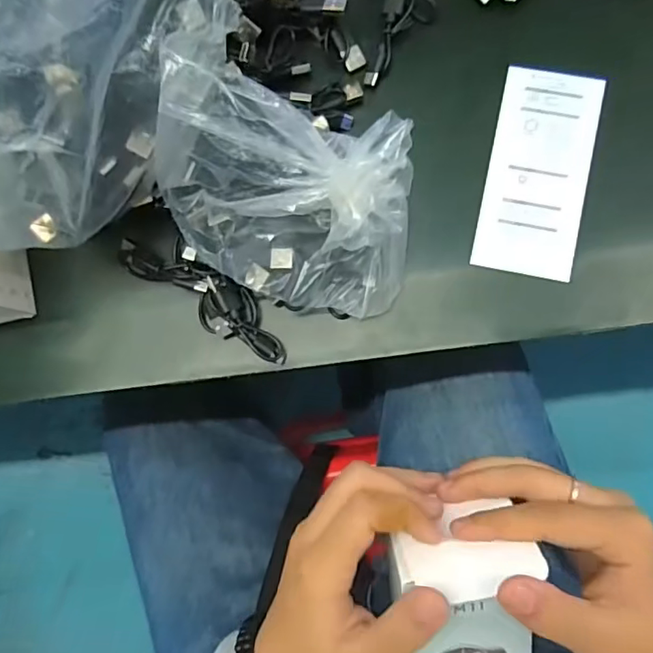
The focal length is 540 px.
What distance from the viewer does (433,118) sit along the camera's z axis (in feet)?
1.06

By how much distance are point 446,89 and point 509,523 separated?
24.4 cm

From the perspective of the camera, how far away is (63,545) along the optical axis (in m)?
1.08

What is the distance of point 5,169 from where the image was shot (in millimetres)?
287

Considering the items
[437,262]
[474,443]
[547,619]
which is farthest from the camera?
[474,443]

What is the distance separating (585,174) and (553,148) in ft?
0.08

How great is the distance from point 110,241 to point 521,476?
263 millimetres

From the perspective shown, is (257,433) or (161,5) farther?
(257,433)

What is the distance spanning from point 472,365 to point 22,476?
3.261 feet

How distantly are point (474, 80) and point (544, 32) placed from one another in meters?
0.05

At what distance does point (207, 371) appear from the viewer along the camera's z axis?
1.031 ft

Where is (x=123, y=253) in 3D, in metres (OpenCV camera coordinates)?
(-0.121, -0.044, 0.322)

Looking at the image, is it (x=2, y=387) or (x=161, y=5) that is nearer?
(x=161, y=5)

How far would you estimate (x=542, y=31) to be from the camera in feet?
1.04

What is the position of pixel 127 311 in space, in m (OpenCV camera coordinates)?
(-0.120, -0.009, 0.326)

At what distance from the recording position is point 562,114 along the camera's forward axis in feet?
1.03

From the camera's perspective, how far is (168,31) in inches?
10.07

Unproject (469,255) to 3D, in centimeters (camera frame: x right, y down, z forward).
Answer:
(8.2, -4.1, 31.0)

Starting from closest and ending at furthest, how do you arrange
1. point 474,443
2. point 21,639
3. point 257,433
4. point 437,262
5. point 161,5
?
point 161,5 < point 437,262 < point 474,443 < point 257,433 < point 21,639

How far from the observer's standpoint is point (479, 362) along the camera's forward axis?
49.2 centimetres

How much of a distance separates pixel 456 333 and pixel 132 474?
37.1cm

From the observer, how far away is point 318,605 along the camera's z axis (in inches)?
9.23

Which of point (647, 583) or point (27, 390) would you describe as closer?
point (647, 583)
